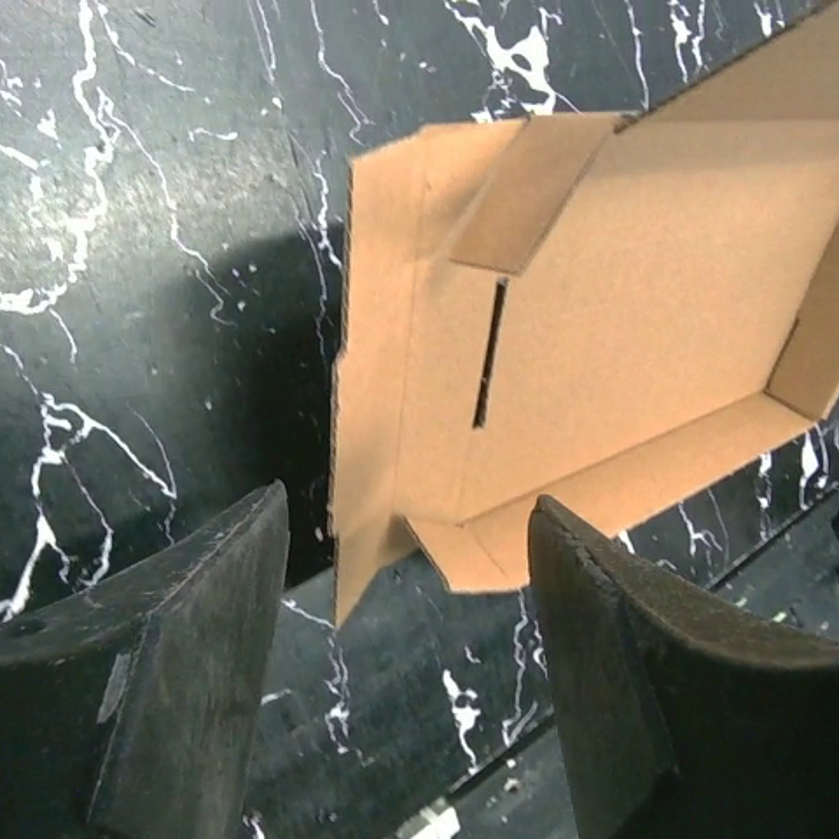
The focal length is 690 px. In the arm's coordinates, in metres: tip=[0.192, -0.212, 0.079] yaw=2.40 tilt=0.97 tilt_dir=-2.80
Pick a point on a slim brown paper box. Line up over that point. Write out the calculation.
Slim brown paper box: pixel (602, 306)
Going straight down, the gripper lands at: (354, 497)
Gap right in the picture ≈ 0.093 m
Gap up in the picture ≈ 0.053 m
Picture right, in the arm's axes = (cos(yaw), sin(yaw)) = (cos(2.40), sin(2.40)) = (-0.737, 0.675)
Picture up, in the arm's axes = (-sin(yaw), cos(yaw)) = (-0.675, -0.737)
Move = gap right × picture right + gap up × picture up = 0.093 × (-0.737, 0.675) + 0.053 × (-0.675, -0.737) = (-0.104, 0.024) m
Goal = tip + move = (0.192, -0.212) + (-0.104, 0.024) = (0.088, -0.188) m
Length of the move = √((-0.104)² + 0.024²) = 0.107 m
Lined up already (within 0.02 m)? 0.107 ≥ 0.02, so no
